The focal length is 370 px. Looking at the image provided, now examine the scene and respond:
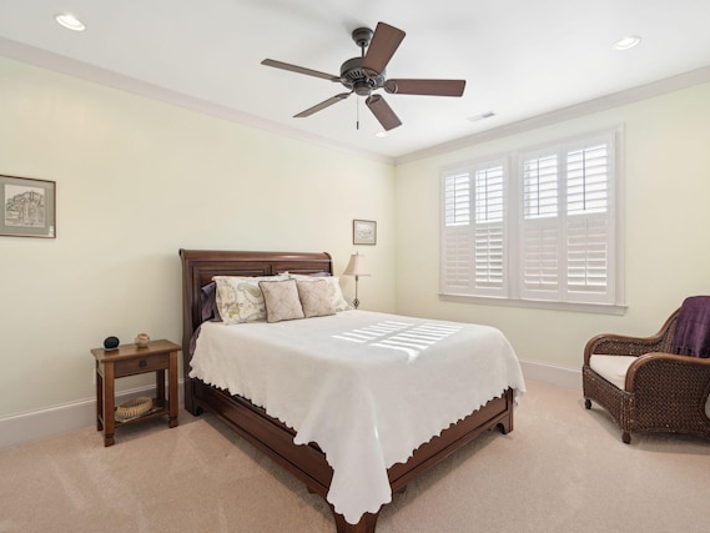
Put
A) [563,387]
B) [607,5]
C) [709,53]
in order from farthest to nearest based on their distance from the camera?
[563,387]
[709,53]
[607,5]

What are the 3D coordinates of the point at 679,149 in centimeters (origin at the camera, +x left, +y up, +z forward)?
(-282, 102, 309)

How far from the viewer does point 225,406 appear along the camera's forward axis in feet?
9.40

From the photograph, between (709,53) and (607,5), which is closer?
(607,5)

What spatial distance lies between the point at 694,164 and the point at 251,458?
13.8 feet

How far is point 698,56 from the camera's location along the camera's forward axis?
2746mm

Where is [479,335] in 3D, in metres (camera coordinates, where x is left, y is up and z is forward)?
(-0.90, -0.50, 2.62)

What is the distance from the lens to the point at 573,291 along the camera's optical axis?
368 cm

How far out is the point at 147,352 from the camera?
9.48ft

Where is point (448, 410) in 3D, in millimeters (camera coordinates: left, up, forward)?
(-570, -871, 2211)

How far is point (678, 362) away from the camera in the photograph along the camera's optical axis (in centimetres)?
247

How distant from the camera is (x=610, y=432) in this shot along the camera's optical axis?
2.76 metres

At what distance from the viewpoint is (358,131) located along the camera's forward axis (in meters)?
4.41

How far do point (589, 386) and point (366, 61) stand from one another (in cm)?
310

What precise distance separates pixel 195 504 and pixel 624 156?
4339mm

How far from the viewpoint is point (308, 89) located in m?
3.33

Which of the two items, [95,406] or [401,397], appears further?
[95,406]

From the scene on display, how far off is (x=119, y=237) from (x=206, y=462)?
78.6 inches

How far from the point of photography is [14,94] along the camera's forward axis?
278cm

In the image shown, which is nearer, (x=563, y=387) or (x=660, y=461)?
(x=660, y=461)

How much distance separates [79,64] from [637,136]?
4.81 meters

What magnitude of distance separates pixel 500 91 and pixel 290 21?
201cm

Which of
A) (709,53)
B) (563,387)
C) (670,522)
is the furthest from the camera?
(563,387)
